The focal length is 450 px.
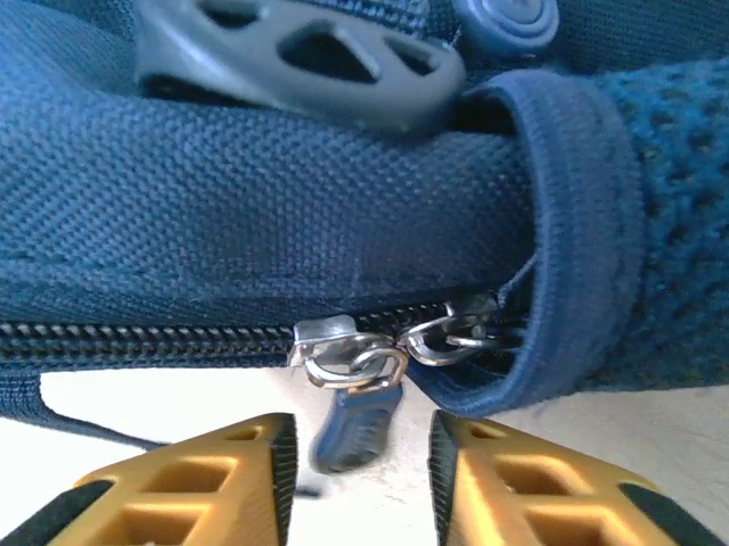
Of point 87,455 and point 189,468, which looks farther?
point 87,455

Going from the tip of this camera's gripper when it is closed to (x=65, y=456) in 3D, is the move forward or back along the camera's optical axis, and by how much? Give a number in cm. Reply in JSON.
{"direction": "forward", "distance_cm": 20.4}

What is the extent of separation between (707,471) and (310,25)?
208mm

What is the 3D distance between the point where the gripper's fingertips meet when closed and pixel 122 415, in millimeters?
273

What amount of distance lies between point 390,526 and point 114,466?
16.4 centimetres

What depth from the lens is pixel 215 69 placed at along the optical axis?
0.066m

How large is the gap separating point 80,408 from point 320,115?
1.129 feet

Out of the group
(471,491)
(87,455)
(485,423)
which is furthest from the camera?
(87,455)

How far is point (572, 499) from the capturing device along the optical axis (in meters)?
0.059

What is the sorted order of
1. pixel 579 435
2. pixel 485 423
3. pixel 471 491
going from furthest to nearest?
pixel 579 435
pixel 485 423
pixel 471 491

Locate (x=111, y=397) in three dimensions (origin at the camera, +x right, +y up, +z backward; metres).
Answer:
(-0.179, -0.091, -0.318)

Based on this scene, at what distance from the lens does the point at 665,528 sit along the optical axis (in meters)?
0.054

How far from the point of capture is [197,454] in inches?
2.83

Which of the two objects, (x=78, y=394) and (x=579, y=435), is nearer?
(x=579, y=435)

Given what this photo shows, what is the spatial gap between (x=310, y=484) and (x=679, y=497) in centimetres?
15.8

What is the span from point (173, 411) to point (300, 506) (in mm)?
118

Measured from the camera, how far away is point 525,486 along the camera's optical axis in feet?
0.239

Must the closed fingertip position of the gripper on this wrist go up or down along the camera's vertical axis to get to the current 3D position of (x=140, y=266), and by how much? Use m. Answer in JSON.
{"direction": "up", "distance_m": 0.034}

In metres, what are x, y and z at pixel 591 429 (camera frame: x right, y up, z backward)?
(0.100, -0.069, -0.194)

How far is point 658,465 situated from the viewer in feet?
0.583

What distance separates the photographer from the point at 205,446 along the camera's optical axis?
0.243 feet

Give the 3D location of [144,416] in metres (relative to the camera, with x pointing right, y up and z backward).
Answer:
(-0.144, -0.097, -0.295)

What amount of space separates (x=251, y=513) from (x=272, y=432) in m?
0.020

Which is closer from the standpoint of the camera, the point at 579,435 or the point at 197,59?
the point at 197,59

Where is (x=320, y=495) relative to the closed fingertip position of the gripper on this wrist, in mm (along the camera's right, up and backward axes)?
(-21, -76, -125)

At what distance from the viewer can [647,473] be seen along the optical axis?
177 millimetres

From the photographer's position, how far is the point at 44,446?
311 mm
